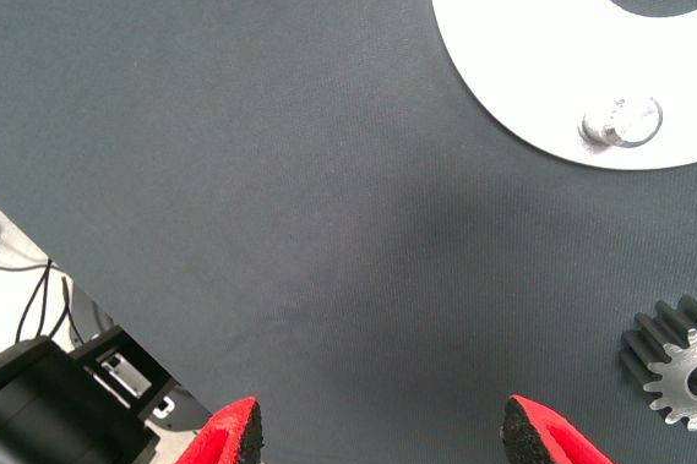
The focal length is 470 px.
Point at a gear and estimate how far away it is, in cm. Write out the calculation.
Position in the image: (678, 353)
Edge pixels: (675, 310), (675, 421)
Apparent size = 421 - 310 = 111 px
True size ≈ 3.9 cm
Depth = focal length · true size / apparent size = 470 · 3.9 / 111 = 16.5 cm
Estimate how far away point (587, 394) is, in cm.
19.2
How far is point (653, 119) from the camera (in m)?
0.121
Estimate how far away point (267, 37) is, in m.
0.162
